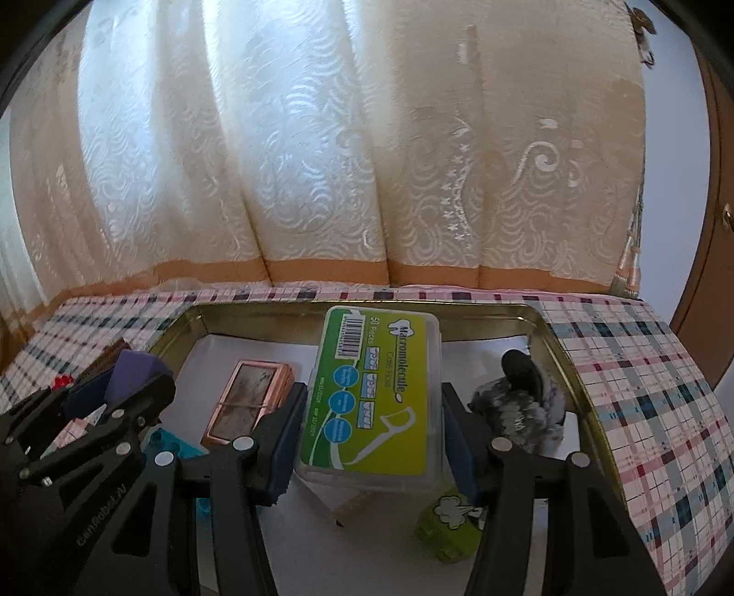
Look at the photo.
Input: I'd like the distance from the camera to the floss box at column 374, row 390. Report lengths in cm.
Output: It's 10.1 cm away.
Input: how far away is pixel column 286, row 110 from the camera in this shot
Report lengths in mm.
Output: Estimated at 199 mm.
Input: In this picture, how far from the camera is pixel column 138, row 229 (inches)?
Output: 11.9 in, roughly.
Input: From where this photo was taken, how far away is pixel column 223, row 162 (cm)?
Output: 23.8 cm, roughly.
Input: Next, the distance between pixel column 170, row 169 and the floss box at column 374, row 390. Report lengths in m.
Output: Around 0.349 m, point to point.
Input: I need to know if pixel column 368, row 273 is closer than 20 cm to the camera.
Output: No.
